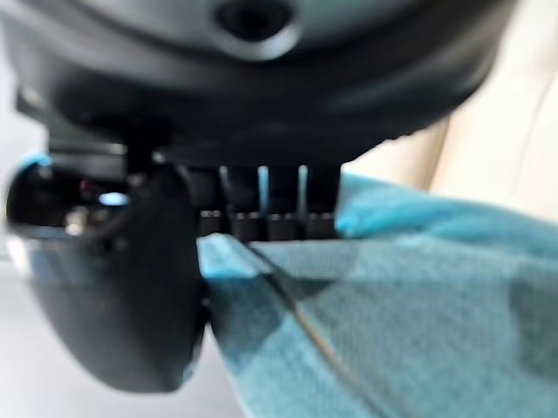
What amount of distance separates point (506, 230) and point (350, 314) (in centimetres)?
5.8

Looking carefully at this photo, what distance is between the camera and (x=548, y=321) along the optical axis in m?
0.07

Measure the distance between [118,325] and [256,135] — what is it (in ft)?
0.17

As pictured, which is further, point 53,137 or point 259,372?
point 259,372

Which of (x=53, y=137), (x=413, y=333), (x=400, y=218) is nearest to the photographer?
(x=53, y=137)

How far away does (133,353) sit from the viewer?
0.06 m

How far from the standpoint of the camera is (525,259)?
74mm

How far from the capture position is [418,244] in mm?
85

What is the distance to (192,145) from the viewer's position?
64 mm

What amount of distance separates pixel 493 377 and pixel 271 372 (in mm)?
60

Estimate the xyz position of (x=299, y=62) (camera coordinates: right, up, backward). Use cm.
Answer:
(0.3, 2.5, -4.3)

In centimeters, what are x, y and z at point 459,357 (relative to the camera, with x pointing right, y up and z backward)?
(4.9, -3.8, -7.0)

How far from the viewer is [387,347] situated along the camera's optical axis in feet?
0.24

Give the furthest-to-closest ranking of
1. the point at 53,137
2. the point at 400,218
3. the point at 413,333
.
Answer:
the point at 400,218, the point at 413,333, the point at 53,137

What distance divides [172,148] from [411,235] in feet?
0.27

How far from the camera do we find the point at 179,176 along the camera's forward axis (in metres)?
0.07

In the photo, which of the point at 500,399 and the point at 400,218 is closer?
the point at 500,399

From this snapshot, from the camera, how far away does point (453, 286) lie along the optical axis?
75mm

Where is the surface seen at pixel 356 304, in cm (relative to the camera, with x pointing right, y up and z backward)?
(2.3, -2.6, -7.7)

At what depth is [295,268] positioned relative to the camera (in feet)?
0.27

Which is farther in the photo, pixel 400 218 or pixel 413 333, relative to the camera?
pixel 400 218

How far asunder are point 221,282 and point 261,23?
6.8 cm

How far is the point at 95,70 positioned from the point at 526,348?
114mm
